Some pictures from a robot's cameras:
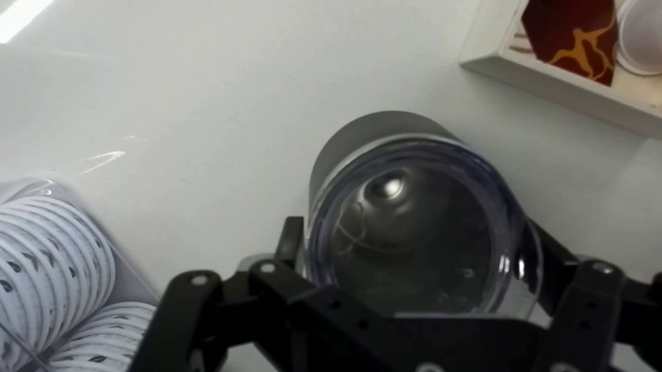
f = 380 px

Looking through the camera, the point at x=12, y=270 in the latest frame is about 193 mm away.
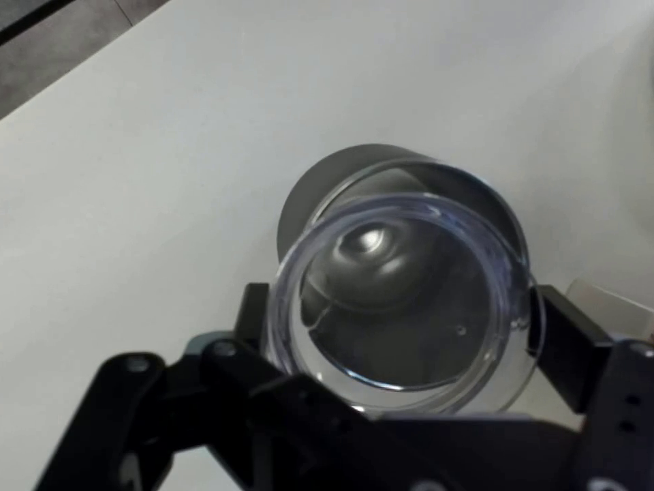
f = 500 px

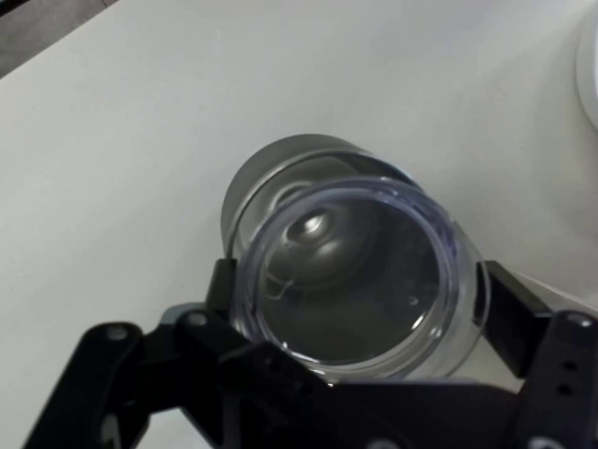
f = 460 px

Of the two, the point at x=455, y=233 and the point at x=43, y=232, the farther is the point at x=43, y=232.
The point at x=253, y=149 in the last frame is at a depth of 259 mm.
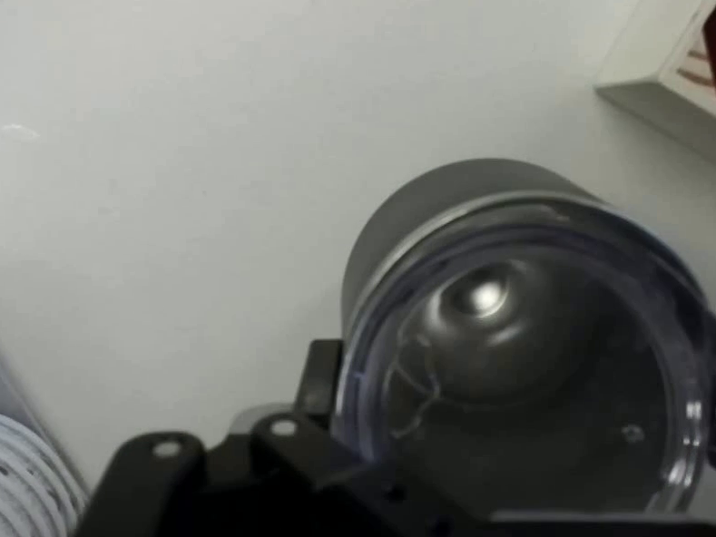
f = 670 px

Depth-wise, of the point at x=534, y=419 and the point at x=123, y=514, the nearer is the point at x=123, y=514.
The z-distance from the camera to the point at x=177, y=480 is 102 mm.
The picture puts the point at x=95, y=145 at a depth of 256 mm.
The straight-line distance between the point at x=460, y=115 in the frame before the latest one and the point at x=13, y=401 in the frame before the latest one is 320 mm.
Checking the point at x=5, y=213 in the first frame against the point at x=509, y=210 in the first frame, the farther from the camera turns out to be the point at x=5, y=213 in the first frame.
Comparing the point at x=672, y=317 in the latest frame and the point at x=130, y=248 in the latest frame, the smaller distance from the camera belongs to the point at x=672, y=317 in the latest frame.
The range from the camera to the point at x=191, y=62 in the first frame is 233 mm.
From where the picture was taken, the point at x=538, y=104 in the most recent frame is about 244 mm away.
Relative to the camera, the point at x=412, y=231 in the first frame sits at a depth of 194 mm.
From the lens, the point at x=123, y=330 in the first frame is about 246 mm away.
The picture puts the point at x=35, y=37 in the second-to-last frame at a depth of 1012 mm.
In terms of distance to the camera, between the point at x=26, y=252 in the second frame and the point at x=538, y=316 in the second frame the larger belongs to the point at x=26, y=252 in the second frame.
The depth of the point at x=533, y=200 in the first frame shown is 251 mm.
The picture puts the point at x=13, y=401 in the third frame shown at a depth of 273 mm.
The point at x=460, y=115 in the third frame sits 269 mm from the camera.
